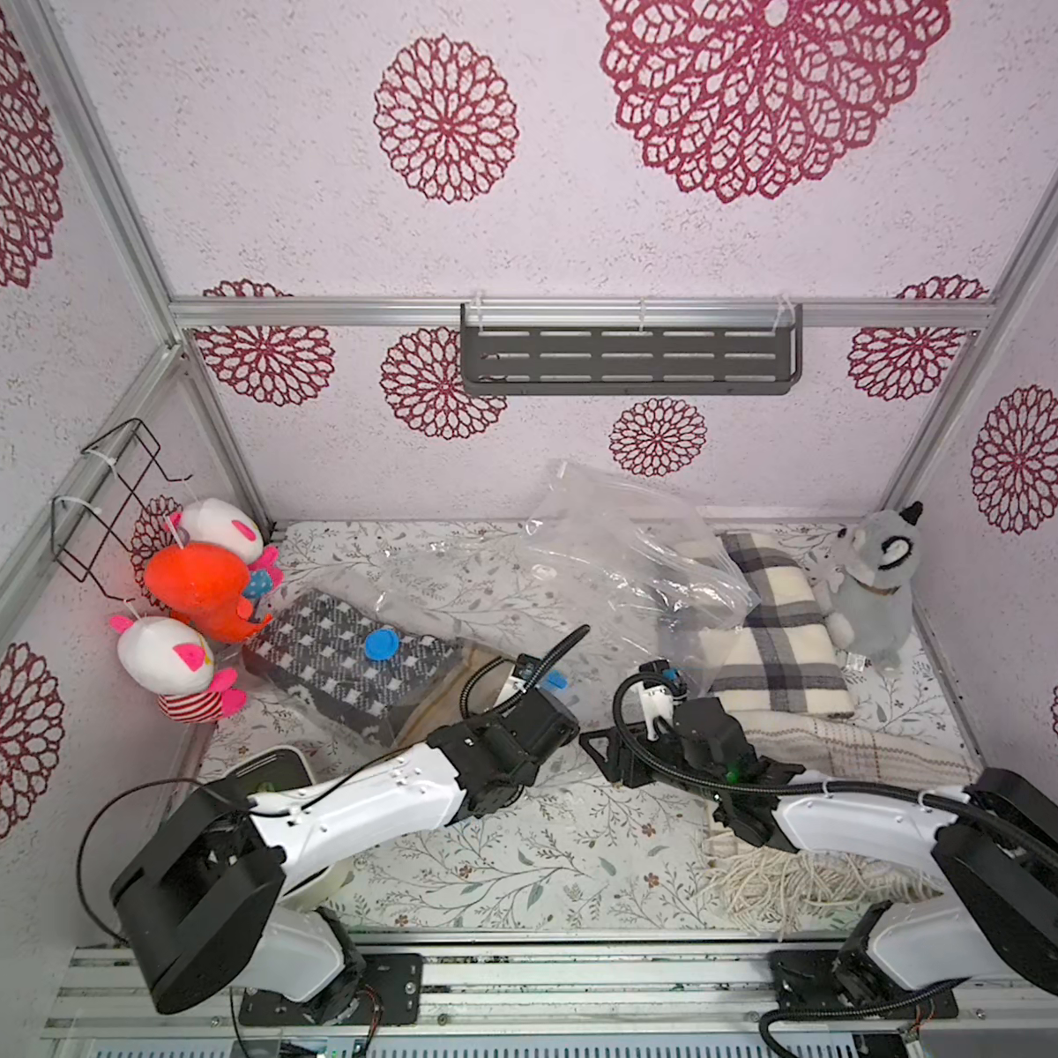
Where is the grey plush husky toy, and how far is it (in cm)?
(858, 607), 98.7 cm
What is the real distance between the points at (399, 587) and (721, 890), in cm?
68.5
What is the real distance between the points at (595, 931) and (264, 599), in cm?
74.8
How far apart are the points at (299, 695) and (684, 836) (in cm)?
57.7
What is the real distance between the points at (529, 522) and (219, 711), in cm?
52.9
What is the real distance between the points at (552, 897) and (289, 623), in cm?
55.3
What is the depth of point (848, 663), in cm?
103.9
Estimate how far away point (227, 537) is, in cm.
95.9
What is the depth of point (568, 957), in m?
0.786
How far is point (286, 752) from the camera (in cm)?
87.1
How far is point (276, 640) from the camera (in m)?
0.984
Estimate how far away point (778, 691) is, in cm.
97.2
